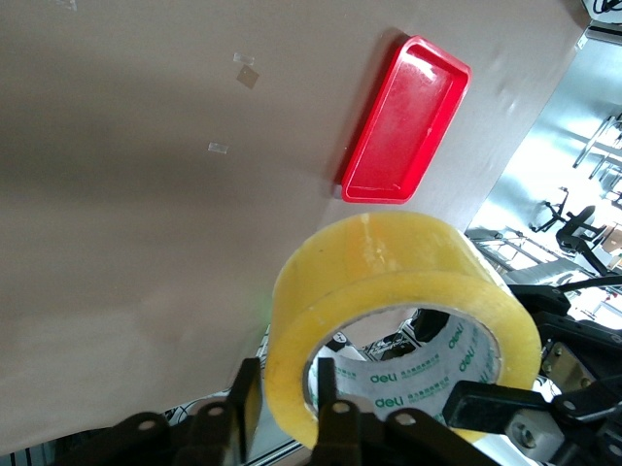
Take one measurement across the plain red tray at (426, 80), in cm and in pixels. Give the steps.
True size ~ 34.2 cm
Edge pixels: (371, 202), (441, 49)
Size in pixels = sqrt((441 - 371)**2 + (202 - 49)**2) = 168 px
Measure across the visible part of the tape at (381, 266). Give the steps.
True size ~ 8.9 cm
Edge pixels: (269, 343), (512, 296)
Size in pixels = sqrt((512 - 269)**2 + (343 - 296)**2) = 248 px
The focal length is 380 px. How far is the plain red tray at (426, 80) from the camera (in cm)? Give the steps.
Distance = focal length * true size / size in pixels = 380 * 34.2 / 168 = 77.4 cm
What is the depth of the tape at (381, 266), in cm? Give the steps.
Distance = focal length * true size / size in pixels = 380 * 8.9 / 248 = 13.6 cm
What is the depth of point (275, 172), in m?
0.671
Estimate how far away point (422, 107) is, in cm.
83.2
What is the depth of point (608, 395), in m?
0.171
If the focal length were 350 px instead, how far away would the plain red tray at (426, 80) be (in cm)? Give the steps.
Distance = focal length * true size / size in pixels = 350 * 34.2 / 168 = 71.3 cm
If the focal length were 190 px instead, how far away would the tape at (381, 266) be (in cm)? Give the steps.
Distance = focal length * true size / size in pixels = 190 * 8.9 / 248 = 6.8 cm
